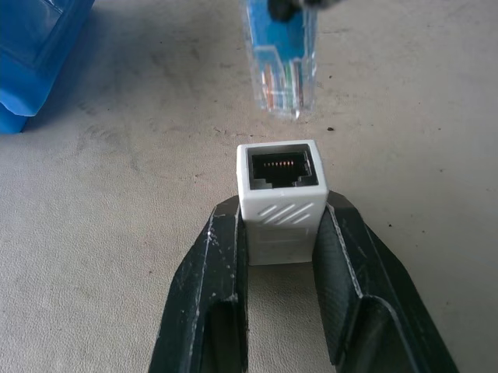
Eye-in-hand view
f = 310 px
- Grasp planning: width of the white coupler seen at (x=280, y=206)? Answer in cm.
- About 2 cm across.
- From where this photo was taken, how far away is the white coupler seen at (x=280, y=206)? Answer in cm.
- Around 7 cm.
